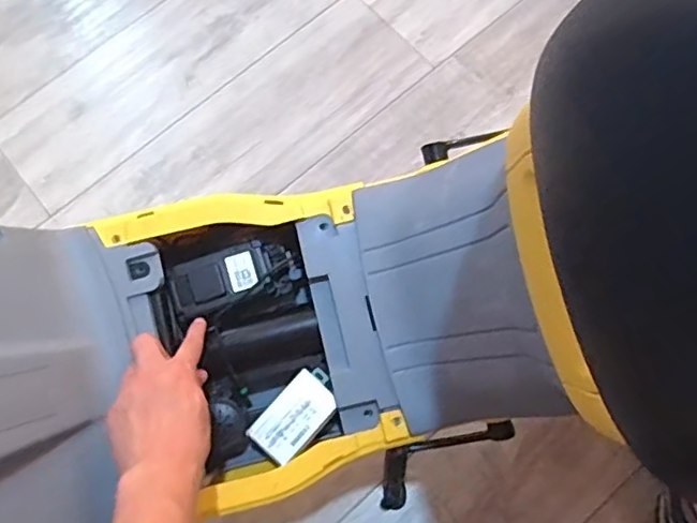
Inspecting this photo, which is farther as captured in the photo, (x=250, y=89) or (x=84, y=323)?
(x=250, y=89)

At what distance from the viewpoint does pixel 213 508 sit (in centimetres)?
56.9

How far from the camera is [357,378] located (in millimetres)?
579

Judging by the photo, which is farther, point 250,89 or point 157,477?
point 250,89

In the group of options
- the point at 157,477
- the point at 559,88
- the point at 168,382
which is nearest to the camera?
the point at 559,88

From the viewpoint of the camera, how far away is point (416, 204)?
56.6cm

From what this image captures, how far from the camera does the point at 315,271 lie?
1.918ft

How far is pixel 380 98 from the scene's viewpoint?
3.080ft

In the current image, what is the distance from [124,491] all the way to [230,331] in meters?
0.193

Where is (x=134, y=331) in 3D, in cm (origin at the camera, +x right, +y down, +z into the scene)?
(-19.4, 6.4, 56.6)

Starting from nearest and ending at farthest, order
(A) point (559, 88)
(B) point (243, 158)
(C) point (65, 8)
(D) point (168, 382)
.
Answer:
(A) point (559, 88) < (D) point (168, 382) < (B) point (243, 158) < (C) point (65, 8)

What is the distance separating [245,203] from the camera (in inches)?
23.74

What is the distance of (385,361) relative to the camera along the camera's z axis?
567 millimetres

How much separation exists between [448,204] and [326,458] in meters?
0.261

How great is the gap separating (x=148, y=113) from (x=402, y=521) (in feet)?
2.246

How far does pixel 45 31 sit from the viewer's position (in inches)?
38.89

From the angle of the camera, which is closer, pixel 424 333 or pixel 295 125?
pixel 424 333

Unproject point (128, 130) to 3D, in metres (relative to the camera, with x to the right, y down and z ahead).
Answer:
(-0.334, -0.199, 0.944)

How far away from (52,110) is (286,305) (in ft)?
1.916

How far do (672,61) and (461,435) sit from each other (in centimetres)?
44.7

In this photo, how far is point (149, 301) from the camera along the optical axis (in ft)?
1.911

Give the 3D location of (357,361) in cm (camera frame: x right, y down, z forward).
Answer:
(0.8, 9.3, 57.8)

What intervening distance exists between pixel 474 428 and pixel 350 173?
42.6 centimetres
